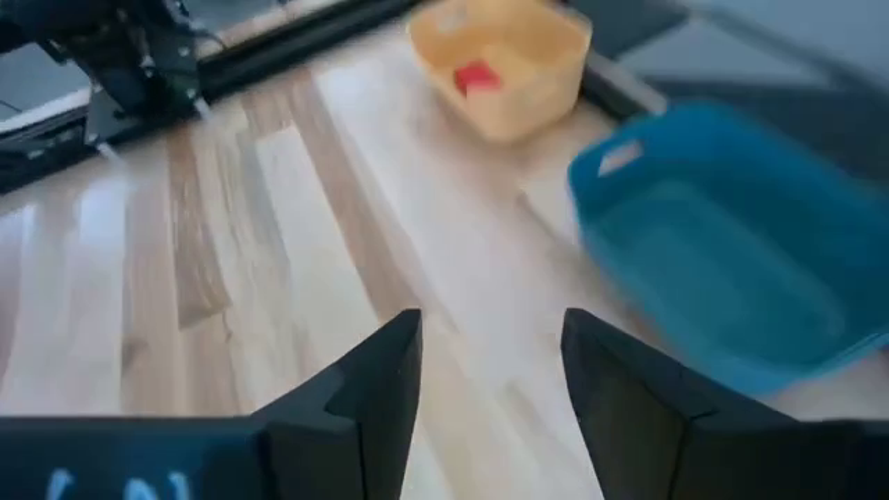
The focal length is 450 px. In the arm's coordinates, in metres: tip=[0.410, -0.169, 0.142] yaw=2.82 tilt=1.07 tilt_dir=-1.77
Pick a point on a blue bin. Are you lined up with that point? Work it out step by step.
Blue bin: pixel (736, 234)
Going straight down, the gripper lands at: (539, 482)
Gap right in the image ≈ 0.135 m
Gap up in the image ≈ 0.128 m
Image right, in the arm's axes = (cos(yaw), sin(yaw)) = (cos(2.82), sin(2.82)) = (-0.949, 0.316)
Image up, in the arm's axes = (-sin(yaw), cos(yaw)) = (-0.316, -0.949)
Move = gap right · image right + gap up · image up = 0.135 · (-0.949, 0.316) + 0.128 · (-0.316, -0.949) = (-0.169, -0.079) m
Target = tip + move = (0.410, -0.169) + (-0.169, -0.079) = (0.241, -0.248) m
Length of the move = √((-0.169)² + (-0.079)²) = 0.187 m
Lined up (within 0.02 m)? 0.187 ≥ 0.02, so no
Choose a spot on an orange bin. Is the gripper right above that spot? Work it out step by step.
Orange bin: pixel (525, 35)
Going straight down, the gripper lands at: (539, 482)
Gap right in the image ≈ 0.035 m, ignoring height (the point only appears left of the landing spot because of the viewpoint)
Gap up in the image ≈ 0.357 m
Image right, in the arm's axes = (cos(yaw), sin(yaw)) = (cos(2.82), sin(2.82)) = (-0.949, 0.316)
Image up, in the arm's axes = (-sin(yaw), cos(yaw)) = (-0.316, -0.949)
Move = gap right · image right + gap up · image up = 0.035 · (-0.949, 0.316) + 0.357 · (-0.316, -0.949) = (-0.146, -0.328) m
Target = tip + move = (0.410, -0.169) + (-0.146, -0.328) = (0.264, -0.497) m
Length of the move = √((-0.146)² + (-0.328)²) = 0.359 m
Lined up (within 0.02 m)? 0.359 ≥ 0.02, so no
